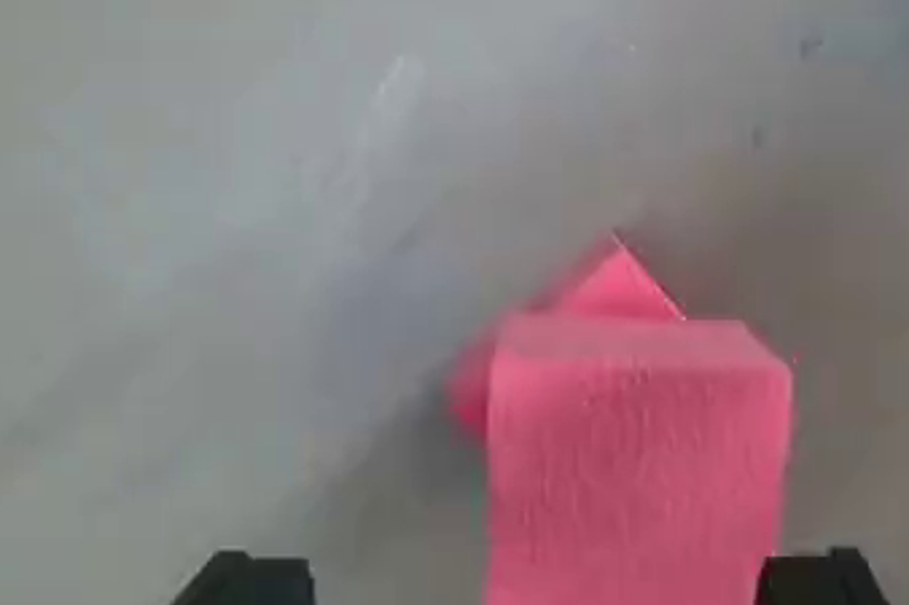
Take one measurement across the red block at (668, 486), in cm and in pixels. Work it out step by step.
Physical size ~ 5.8 cm
Edge pixels: (489, 484), (780, 488)
Apparent size = sqrt((780 - 489)**2 + (488 - 484)**2) = 291 px
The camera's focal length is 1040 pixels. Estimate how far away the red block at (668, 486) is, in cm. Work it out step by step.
Distance from the camera = focal length * physical size / apparent size = 1040 * 5.8 / 291 = 20.7 cm
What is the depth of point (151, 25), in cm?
30.8
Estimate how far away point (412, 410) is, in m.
0.32
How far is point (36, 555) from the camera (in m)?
0.32
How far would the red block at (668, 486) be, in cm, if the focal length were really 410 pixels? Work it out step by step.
Distance from the camera = focal length * physical size / apparent size = 410 * 5.8 / 291 = 8.2 cm
